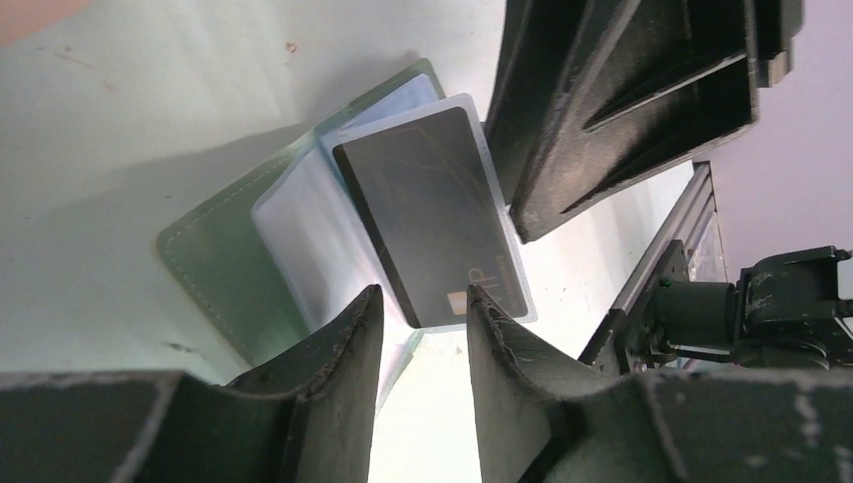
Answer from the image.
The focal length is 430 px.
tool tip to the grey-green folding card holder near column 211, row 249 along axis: 0.8 centimeters
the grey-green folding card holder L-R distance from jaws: 7.0 centimeters left
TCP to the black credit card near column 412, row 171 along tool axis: 4.0 centimeters
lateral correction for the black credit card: 0.4 centimeters left
